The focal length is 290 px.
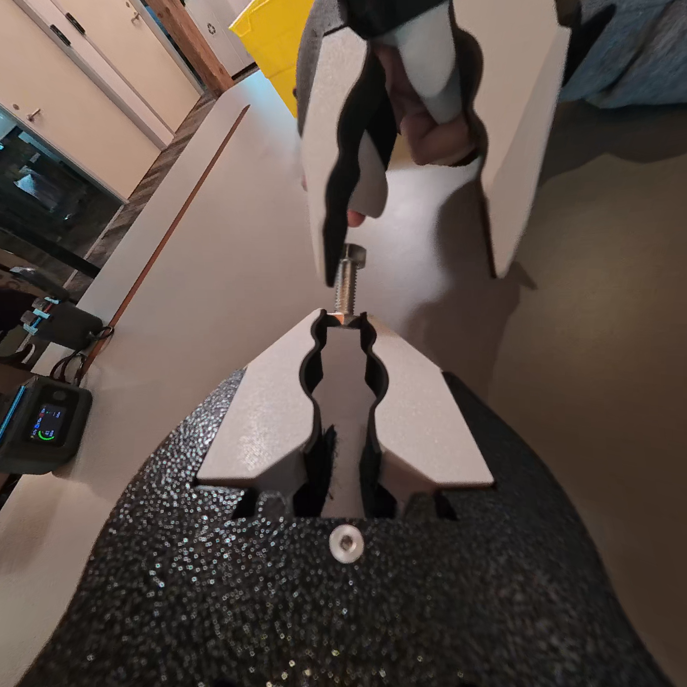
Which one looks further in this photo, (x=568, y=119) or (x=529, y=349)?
(x=568, y=119)

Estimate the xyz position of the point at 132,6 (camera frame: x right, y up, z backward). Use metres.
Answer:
(-2.482, 3.969, -3.392)

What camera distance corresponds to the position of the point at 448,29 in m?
0.11

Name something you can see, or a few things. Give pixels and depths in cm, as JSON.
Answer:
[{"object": "nut", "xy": [354, 253], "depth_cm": 13.3}, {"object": "bolt", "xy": [345, 286], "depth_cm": 13.3}]

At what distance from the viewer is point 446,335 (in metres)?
0.16

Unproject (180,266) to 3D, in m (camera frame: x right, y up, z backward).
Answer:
(-0.197, 0.094, -0.350)

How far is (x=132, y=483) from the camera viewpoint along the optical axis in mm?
62

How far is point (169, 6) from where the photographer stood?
2417mm

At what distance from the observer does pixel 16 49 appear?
261.6cm

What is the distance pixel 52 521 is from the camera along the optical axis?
24.0cm

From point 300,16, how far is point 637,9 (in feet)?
0.92

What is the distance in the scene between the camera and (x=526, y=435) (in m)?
0.12

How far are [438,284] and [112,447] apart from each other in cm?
29.4

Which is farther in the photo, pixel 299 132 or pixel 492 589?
pixel 299 132

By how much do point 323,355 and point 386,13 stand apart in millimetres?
161

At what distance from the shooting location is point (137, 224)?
1.677ft

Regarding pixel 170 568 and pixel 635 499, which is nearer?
pixel 170 568

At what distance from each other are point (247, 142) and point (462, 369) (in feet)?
1.58
